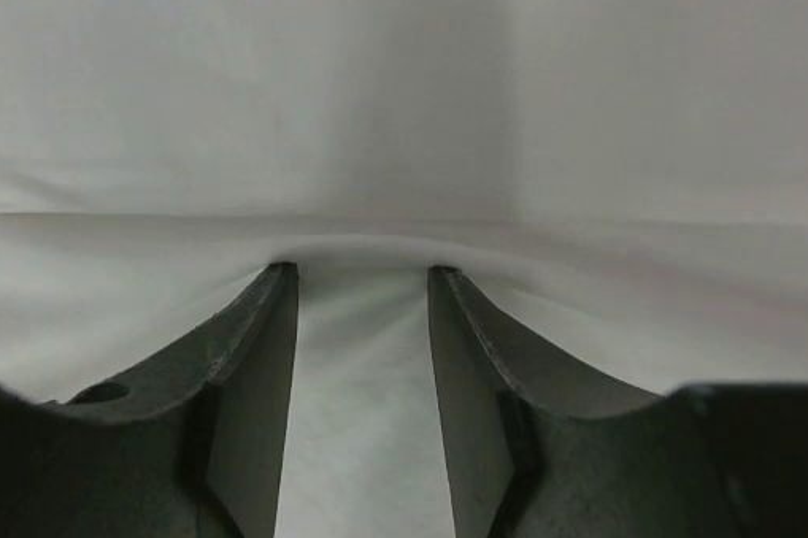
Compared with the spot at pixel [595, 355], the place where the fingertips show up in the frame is higher.
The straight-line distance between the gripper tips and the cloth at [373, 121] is 4 cm.
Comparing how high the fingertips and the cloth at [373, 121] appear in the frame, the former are lower.
